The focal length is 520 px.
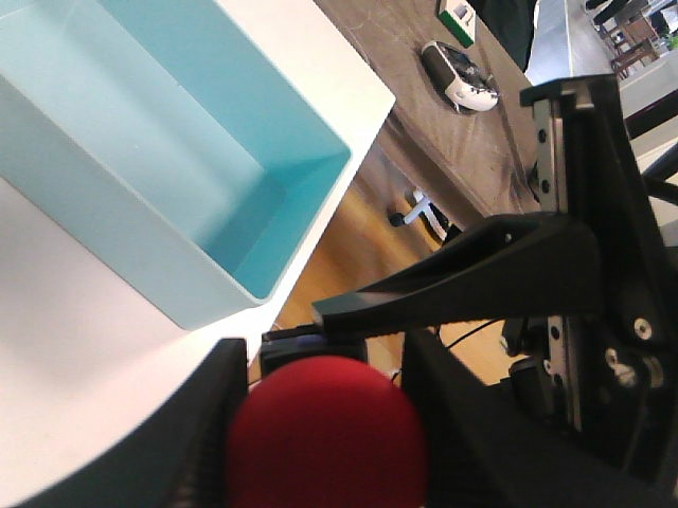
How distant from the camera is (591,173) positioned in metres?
0.16

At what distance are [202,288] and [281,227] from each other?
151mm

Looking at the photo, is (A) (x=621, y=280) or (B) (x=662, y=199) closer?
(A) (x=621, y=280)

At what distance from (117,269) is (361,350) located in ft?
1.04

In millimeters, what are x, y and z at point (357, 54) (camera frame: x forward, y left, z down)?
(942, -32, -318)

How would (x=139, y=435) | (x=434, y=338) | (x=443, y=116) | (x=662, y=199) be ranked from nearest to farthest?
1. (x=139, y=435)
2. (x=434, y=338)
3. (x=662, y=199)
4. (x=443, y=116)

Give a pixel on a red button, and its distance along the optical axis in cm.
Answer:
(326, 429), 9.4 cm

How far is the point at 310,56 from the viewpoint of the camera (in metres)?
0.82

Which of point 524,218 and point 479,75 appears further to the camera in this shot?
point 479,75

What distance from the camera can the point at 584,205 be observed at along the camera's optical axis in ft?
0.53

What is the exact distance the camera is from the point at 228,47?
0.52 metres

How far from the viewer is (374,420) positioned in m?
0.10

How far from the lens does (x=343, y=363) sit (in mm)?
105

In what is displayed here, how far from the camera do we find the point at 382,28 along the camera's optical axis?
1.11m

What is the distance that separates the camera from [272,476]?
9.2cm

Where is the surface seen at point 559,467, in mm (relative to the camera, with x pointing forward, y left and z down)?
(72, -30, 32)

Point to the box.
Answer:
(160,266)

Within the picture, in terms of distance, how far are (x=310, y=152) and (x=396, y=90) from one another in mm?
512

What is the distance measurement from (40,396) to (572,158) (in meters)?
0.35
